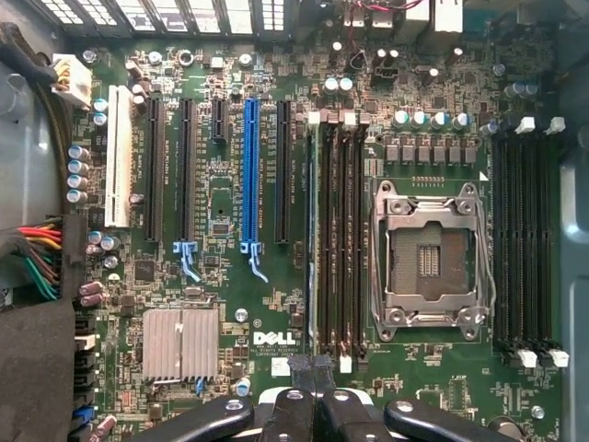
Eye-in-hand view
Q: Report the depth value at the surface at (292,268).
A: 9.3 inches
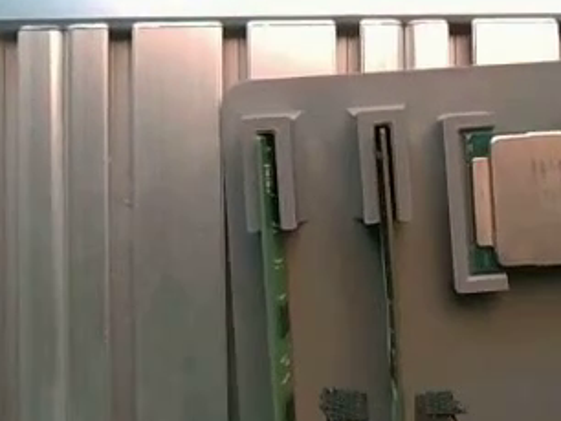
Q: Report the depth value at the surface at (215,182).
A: 10.0 inches
